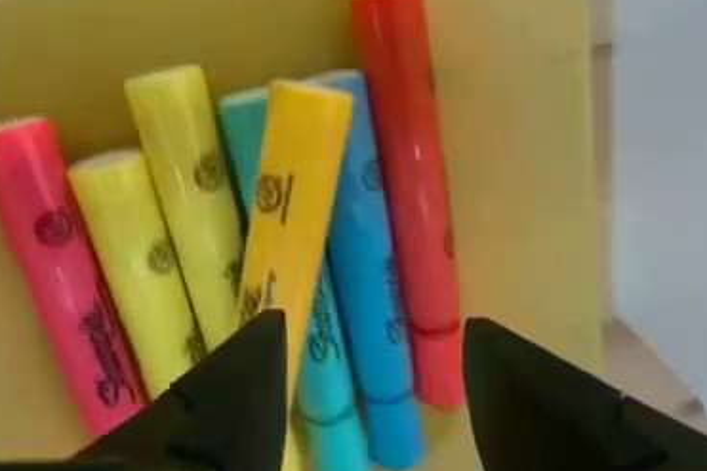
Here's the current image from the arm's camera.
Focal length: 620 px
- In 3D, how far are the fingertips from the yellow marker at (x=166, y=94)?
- ~73 mm.
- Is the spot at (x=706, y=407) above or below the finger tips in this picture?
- Below.
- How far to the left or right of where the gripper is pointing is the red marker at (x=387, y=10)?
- 4 mm right.
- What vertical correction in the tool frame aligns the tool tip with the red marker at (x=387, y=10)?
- 55 mm up.
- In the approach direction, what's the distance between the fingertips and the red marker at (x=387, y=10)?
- ~57 mm.
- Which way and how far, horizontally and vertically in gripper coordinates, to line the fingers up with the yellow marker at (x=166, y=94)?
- 46 mm left; 38 mm up.
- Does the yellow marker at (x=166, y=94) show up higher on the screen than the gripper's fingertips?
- Yes.
